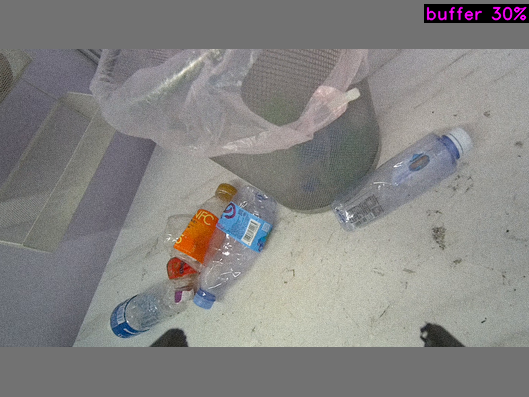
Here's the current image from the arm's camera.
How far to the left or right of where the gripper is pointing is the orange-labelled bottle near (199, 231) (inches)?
6.5 inches to the left
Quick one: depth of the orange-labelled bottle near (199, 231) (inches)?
16.4 inches
